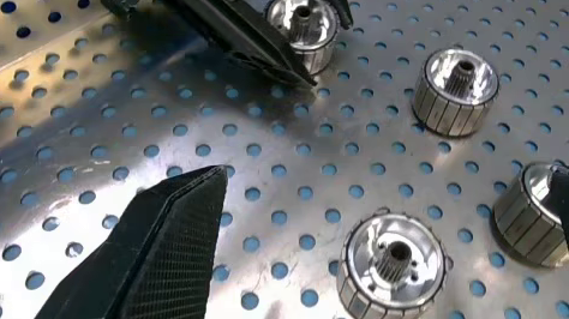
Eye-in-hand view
A grasp on the metal roller located at (456,88) requires a jaw opening of about 3.3 cm.
The scene depth at the metal roller located at (456,88) is 21.0 cm.
